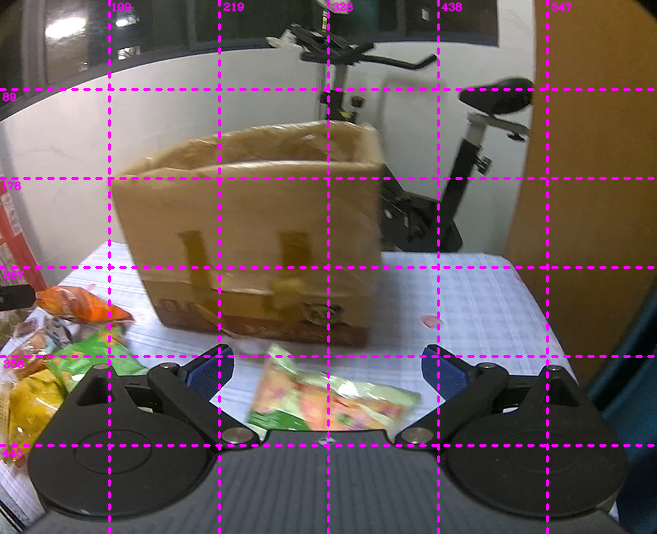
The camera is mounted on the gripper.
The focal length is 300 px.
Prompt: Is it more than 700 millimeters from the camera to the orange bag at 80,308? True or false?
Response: false

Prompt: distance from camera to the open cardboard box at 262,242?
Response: 303 millimeters

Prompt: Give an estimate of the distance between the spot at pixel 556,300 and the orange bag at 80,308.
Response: 806 millimeters

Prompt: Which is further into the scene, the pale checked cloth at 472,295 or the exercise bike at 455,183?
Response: the exercise bike

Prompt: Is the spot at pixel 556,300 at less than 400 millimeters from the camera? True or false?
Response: false

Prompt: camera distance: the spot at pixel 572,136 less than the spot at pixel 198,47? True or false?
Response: true

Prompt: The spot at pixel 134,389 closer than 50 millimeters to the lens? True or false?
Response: false

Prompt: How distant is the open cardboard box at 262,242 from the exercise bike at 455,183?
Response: 842 millimeters

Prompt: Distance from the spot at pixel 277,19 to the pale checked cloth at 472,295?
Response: 1727 millimeters

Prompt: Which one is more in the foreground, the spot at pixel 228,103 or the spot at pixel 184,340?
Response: the spot at pixel 184,340

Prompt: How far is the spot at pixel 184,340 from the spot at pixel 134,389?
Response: 334 millimeters

